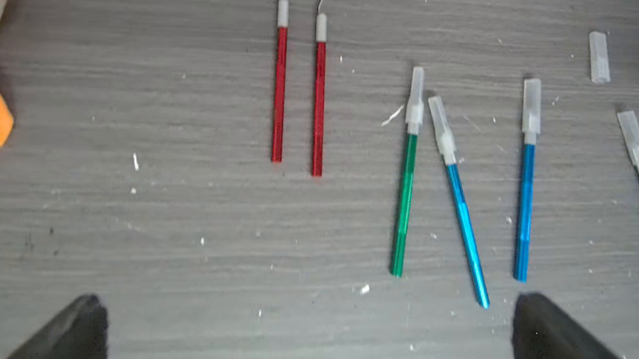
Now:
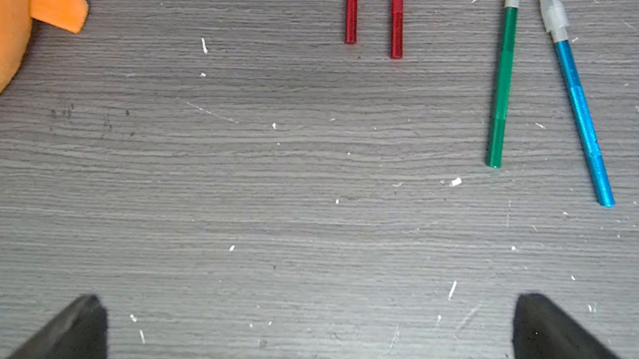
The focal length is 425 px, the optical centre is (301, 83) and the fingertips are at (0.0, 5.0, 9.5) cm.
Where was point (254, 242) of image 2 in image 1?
out of view
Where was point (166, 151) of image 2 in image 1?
[91, 270]
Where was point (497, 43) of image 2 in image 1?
[401, 163]
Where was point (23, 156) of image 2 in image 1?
out of view
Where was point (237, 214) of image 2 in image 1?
[162, 331]
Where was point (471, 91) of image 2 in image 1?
[379, 205]
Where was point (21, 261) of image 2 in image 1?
out of view
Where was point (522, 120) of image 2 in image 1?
[419, 231]
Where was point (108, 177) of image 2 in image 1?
[26, 300]
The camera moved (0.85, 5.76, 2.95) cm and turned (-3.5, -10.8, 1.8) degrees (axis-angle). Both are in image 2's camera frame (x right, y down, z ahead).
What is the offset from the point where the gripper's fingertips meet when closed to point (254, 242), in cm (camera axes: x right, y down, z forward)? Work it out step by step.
Match in image 1: out of view, so can't triangulate
Depth by eye ≈ 25.4 cm
Right of the camera ≈ -2.8 cm
Down from the camera ≈ 8.9 cm
Offset = (right, down, depth) − fingertips = (-2.8, 8.9, 25.4) − (0.0, 5.0, 9.5) = (-2.8, 3.9, 15.9) cm
Between the fingers? no
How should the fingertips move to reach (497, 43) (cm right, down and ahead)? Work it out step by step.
Match in image 1: (401, 163)
Lens distortion: small, but non-square pixels can throw off triangulation
Depth by eye ≈ 27.0 cm
Right of the camera ≈ 12.4 cm
Down from the camera ≈ -2.4 cm
Offset = (right, down, depth) − fingertips = (12.4, -2.4, 27.0) − (0.0, 5.0, 9.5) = (12.4, -7.4, 17.5) cm
Between the fingers? no
